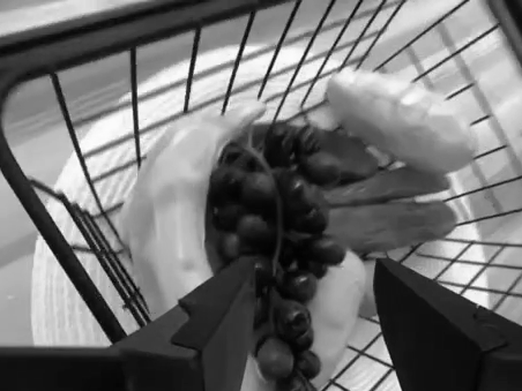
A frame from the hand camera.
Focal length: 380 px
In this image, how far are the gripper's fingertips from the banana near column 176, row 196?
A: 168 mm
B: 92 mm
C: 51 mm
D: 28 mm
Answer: B
